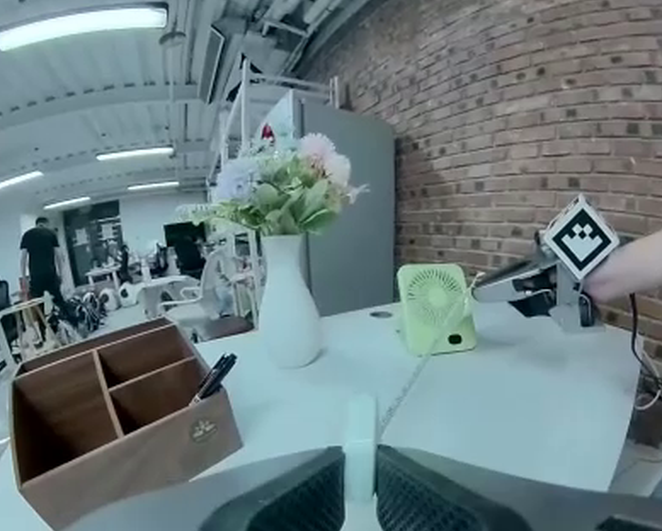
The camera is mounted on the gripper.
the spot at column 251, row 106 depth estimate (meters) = 1.524
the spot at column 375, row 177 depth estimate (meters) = 1.207
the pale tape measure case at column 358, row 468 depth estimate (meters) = 0.085
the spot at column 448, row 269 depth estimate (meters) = 0.454
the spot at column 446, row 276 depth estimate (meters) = 0.447
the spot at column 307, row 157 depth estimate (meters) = 0.375
